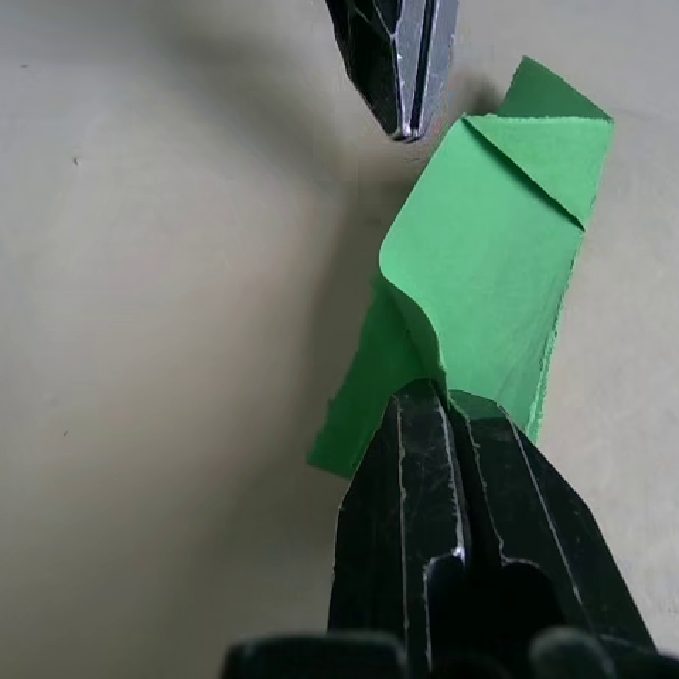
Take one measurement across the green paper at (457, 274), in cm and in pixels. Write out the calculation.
Actual size ≈ 4.3 cm
Opposite edges: (380, 248), (559, 309)
Apparent size = √((559 − 380)² + (309 − 248)²) = 189 px
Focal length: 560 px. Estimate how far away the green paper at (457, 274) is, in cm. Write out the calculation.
Distance from the camera = focal length × actual size ÷ apparent size = 560 × 4.3 ÷ 189 = 12.7 cm
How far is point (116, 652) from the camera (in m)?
0.074
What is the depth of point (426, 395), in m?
0.092
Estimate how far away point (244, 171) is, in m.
0.130
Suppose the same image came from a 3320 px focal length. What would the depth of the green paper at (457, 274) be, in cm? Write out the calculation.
Distance from the camera = focal length × actual size ÷ apparent size = 3320 × 4.3 ÷ 189 = 75.5 cm
